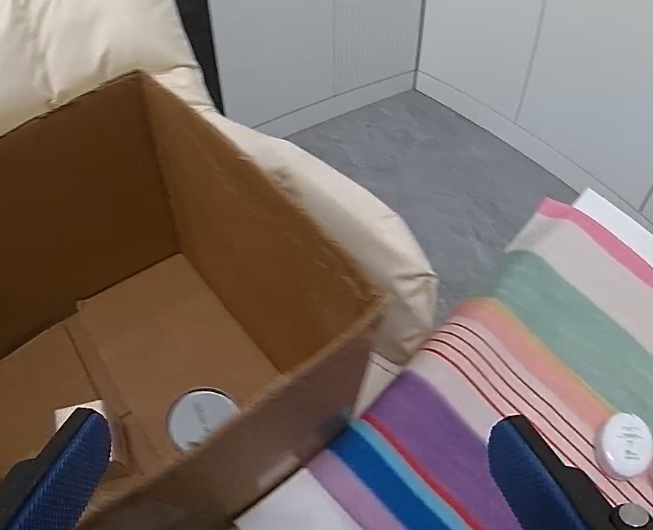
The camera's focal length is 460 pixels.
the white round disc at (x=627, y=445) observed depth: 286 millimetres
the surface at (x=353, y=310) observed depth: 224 millimetres
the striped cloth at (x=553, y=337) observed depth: 371 millimetres
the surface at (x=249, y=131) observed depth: 447 millimetres
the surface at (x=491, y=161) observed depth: 1286 millimetres
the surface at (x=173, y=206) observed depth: 421 millimetres
